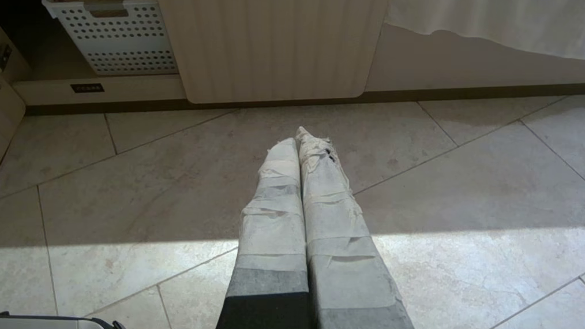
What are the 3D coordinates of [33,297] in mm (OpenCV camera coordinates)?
(-500, 257, 682)

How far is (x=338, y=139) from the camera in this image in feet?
2.964

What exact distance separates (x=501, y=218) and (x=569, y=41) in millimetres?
390

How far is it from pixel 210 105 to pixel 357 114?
373mm

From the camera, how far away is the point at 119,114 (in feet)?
3.052

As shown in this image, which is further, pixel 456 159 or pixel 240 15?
pixel 456 159

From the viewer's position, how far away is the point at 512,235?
0.781 m

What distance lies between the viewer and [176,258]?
0.731m

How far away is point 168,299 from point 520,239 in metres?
0.706

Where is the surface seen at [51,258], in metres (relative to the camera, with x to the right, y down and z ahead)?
(-0.491, 0.192, 0.724)

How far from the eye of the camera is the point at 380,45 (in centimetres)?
79.4

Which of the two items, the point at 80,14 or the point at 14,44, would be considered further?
the point at 14,44

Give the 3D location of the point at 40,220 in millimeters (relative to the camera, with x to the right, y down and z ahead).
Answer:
(-546, 122, 767)

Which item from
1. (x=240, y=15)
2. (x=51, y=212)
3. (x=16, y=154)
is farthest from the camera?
(x=16, y=154)

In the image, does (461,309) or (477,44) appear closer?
(461,309)

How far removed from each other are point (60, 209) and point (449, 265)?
819 mm

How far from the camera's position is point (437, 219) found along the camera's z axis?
793 mm

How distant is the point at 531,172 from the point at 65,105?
3.667 ft

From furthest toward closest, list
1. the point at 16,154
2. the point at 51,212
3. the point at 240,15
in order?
the point at 16,154
the point at 51,212
the point at 240,15

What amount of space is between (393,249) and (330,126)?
329 millimetres

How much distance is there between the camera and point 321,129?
3.018ft

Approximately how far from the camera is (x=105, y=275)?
2.325 ft

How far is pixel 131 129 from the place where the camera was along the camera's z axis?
2.965 feet
